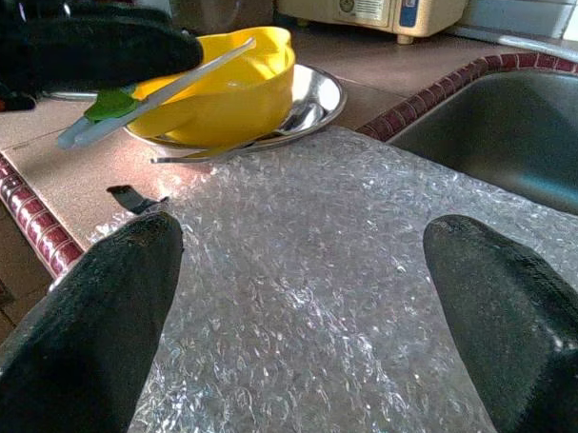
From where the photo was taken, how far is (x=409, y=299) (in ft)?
0.453

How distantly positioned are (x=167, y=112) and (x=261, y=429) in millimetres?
170

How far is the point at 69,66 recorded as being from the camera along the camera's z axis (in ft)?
0.531

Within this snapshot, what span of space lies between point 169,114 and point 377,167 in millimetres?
120

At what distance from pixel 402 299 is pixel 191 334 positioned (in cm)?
7.8

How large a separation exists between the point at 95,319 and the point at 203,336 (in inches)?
3.35

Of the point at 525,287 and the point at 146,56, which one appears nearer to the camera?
the point at 525,287

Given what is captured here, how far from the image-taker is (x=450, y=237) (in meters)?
0.087

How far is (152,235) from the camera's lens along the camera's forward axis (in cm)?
8.2

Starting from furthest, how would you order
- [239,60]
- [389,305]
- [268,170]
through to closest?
[239,60]
[268,170]
[389,305]

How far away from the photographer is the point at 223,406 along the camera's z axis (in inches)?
4.82

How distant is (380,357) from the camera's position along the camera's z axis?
0.407 feet

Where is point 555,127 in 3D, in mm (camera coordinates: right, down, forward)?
(287, -95, 410)

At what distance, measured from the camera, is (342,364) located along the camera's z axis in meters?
0.124

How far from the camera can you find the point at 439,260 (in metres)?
0.091

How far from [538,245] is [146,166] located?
227mm

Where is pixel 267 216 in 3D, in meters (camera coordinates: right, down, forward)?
(-0.010, 0.000, 0.182)

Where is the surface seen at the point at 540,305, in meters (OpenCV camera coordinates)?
(0.040, 0.014, 0.061)

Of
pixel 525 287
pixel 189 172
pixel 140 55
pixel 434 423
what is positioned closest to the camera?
pixel 525 287

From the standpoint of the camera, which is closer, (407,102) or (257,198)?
(257,198)

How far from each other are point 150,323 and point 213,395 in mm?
61

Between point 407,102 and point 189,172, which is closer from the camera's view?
point 189,172

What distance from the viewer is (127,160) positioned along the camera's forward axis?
0.876 feet
